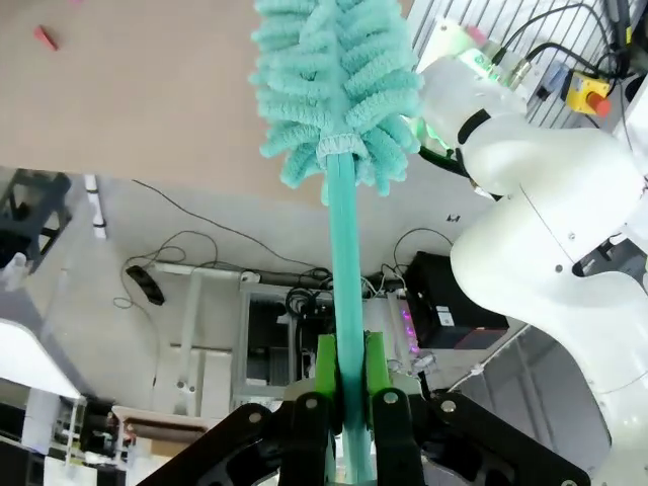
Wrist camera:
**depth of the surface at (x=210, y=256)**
around 1.91 metres

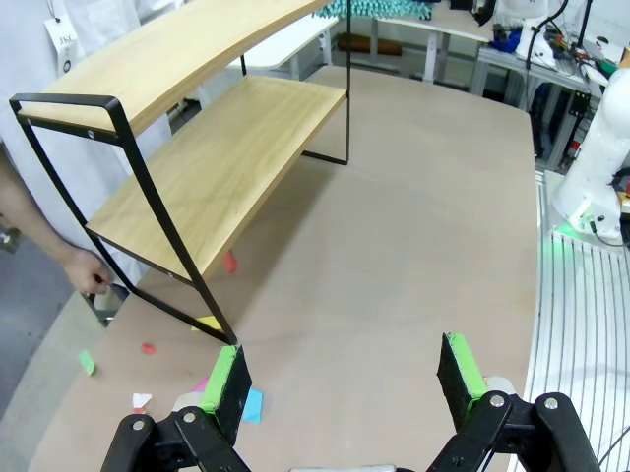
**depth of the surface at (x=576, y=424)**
around 0.07 metres

